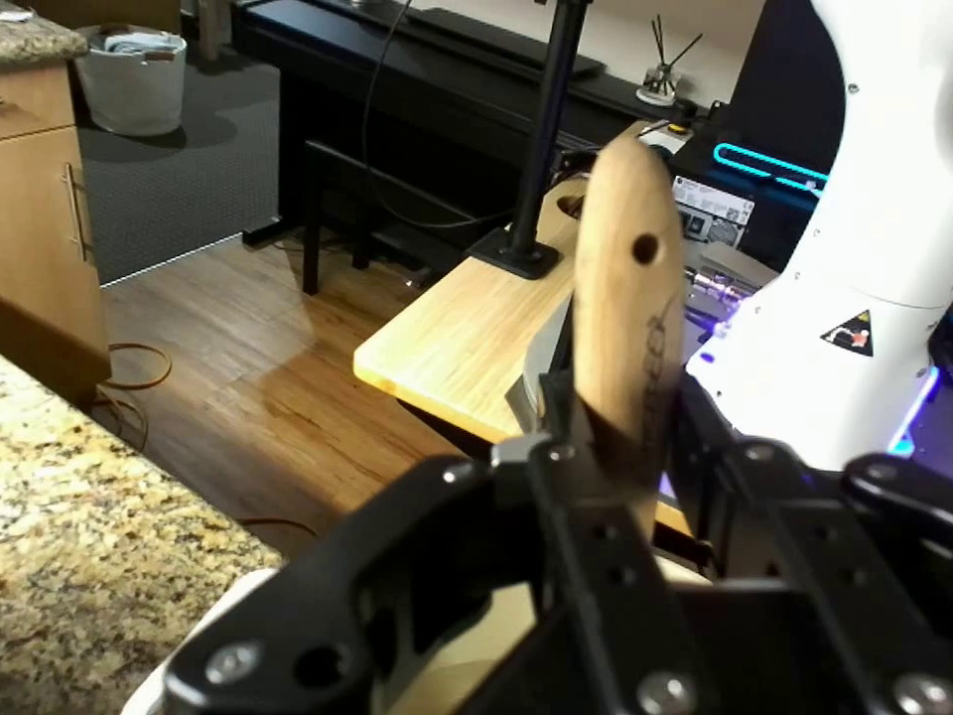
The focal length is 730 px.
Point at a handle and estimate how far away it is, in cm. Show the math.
Position in the image: (627, 299)
Edge pixels: (624, 489), (631, 137)
Apparent size = √((631 − 624)² + (489 − 137)²) = 352 px
True size ≈ 7.3 cm
Depth = focal length × true size ÷ apparent size = 730 × 7.3 ÷ 352 = 15.1 cm
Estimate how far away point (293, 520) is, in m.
1.56
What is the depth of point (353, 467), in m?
1.72
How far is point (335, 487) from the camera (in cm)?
165.8
